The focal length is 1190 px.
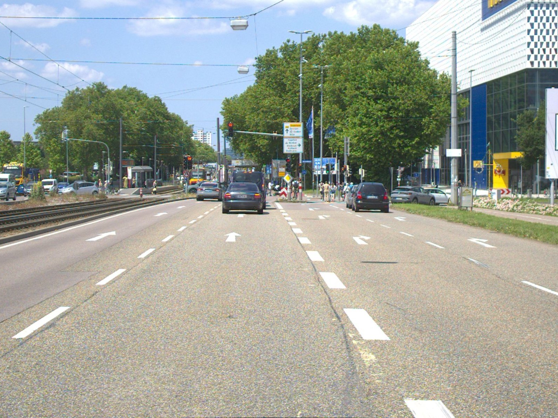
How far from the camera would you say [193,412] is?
25.7ft

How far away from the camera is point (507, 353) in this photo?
10.7 metres

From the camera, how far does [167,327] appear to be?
482 inches

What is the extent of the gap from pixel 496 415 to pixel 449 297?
8309mm

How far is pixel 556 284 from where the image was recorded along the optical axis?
1899 centimetres

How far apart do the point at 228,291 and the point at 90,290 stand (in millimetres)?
1871

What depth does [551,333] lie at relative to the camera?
40.9 feet

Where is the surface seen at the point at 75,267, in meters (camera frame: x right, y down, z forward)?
(-3.41, 0.98, 20.03)

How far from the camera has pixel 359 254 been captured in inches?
966

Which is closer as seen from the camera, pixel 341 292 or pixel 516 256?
pixel 341 292

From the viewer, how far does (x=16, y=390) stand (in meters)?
8.57

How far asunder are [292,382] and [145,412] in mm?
1522

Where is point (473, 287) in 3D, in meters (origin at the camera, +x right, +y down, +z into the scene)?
(2.90, 1.16, 17.87)

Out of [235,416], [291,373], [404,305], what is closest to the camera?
[235,416]

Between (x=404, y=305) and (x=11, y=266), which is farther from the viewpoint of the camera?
(x=11, y=266)

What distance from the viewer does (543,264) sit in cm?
2317

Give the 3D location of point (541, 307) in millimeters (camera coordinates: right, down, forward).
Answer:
(3326, 1244, 15176)

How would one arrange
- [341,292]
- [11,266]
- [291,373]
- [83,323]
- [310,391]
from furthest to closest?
[11,266]
[341,292]
[83,323]
[291,373]
[310,391]

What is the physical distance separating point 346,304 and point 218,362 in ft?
16.4

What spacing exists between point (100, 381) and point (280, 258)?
46.4ft

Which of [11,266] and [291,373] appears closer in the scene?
[291,373]

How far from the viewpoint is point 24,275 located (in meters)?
18.5

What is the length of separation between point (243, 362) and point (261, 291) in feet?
20.9
